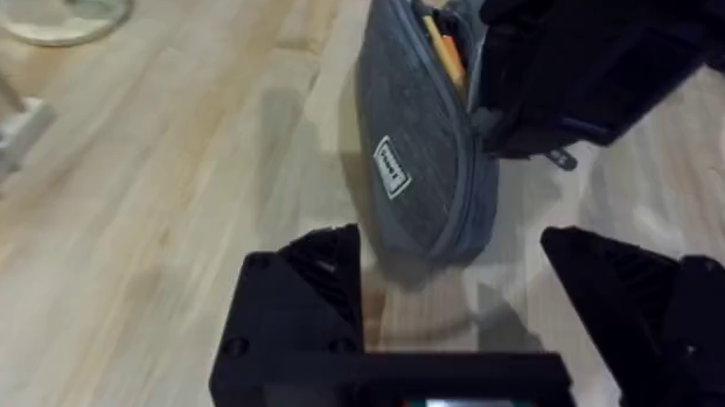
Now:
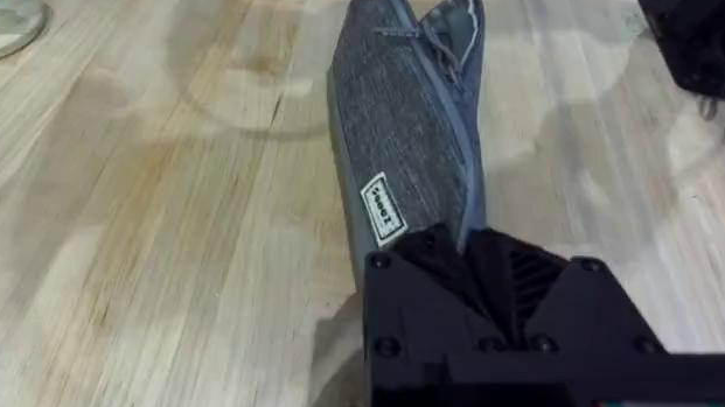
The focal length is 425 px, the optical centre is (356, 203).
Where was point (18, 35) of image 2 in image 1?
[106, 20]
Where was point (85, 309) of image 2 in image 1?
[151, 231]
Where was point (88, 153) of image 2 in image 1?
[158, 113]
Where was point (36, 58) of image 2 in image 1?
[121, 40]
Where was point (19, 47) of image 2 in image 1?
[107, 30]
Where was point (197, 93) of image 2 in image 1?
[248, 69]
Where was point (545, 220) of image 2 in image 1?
[556, 186]
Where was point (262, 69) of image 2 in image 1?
[303, 49]
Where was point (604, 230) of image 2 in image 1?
[615, 197]
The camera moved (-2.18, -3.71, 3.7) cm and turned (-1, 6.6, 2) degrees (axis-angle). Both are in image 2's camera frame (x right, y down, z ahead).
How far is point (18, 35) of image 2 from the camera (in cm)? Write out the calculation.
Match in image 1: (106, 20)
Lens distortion: small
Corrected for the turn = (106, 20) rotated by (1, -6.6, -2) degrees = (25, 6)
Parallax in y = 6 - 35 = -29 px
Pixels from centre = 6 - 203 = -197 px
Depth = (focal length * move down - pixels from centre * move ahead) / parallax = (425 * (-3.71) - (-197) * 3.7) / (-29) = (-1576.75 - (-728.9)) / (-29) = -847.85 / (-29) = 29.2 cm
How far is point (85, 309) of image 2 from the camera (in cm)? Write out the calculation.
Match in image 1: (151, 231)
Lens distortion: small
Corrected for the turn = (151, 231) rotated by (1, -6.6, -2) degrees = (88, 234)
Parallax in y = 234 - 309 = -75 px
Pixels from centre = 234 - 203 = 31 px
Depth = (focal length * move down - pixels from centre * move ahead) / parallax = (425 * (-3.71) - 31 * 3.7) / (-75) = (-1576.75 - 114.7) / (-75) = -1691.45 / (-75) = 22.6 cm
